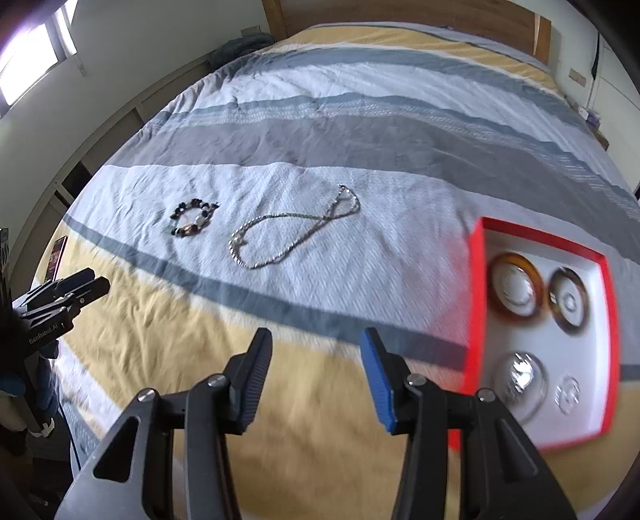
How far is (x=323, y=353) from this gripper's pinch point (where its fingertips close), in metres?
0.062

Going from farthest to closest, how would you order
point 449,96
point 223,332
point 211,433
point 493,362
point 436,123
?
point 449,96
point 436,123
point 223,332
point 493,362
point 211,433

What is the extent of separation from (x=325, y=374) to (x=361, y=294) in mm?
71

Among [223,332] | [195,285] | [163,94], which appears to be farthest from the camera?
[163,94]

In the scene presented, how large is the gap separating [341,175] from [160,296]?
0.847 ft

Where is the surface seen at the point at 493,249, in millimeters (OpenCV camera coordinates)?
(177, -20, 199)

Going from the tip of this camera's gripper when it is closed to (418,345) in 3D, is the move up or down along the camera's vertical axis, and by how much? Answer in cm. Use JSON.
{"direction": "down", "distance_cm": 2.2}

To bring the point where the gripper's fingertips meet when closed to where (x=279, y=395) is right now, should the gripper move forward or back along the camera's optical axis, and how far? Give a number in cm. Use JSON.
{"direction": "forward", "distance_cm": 4.4}

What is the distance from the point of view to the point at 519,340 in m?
0.160

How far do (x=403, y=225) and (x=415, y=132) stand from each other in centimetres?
18.8

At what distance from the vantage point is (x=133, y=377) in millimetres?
199

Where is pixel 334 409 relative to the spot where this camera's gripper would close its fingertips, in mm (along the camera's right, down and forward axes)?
(12, 66, 31)

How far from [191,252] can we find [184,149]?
11.64 inches

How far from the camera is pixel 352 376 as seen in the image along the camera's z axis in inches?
6.71

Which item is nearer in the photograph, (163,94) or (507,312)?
(507,312)

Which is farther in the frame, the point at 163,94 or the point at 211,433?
the point at 163,94

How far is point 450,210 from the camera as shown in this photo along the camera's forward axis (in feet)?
0.755

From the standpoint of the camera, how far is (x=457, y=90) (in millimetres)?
404

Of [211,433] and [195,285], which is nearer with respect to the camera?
[211,433]

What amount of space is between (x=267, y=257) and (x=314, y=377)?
124 mm

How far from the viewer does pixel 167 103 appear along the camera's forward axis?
1071 mm

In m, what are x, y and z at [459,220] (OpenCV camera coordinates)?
(0.150, -0.051, 0.224)

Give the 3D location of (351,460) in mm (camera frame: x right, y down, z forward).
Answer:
(25, 138, 138)

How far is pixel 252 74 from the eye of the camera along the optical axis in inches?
26.57

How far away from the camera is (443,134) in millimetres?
301

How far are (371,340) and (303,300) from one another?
0.368 ft

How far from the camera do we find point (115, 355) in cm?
21.2
